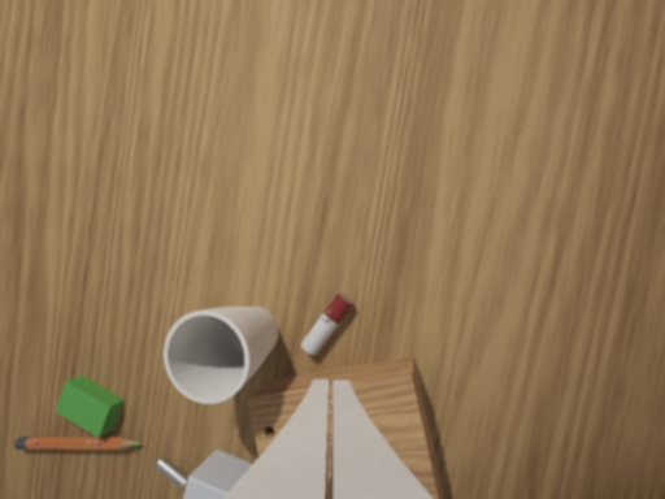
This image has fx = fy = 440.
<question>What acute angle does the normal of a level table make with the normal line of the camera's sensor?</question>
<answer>13 degrees</answer>
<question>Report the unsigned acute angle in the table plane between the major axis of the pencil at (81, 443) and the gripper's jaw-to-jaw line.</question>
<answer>7 degrees</answer>
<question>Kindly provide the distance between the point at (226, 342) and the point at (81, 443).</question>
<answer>7 inches</answer>
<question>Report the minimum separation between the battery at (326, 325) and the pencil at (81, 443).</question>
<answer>7 inches</answer>
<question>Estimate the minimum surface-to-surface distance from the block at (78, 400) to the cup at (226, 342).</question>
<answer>5 inches</answer>
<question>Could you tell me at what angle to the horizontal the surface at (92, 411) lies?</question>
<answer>0 degrees</answer>
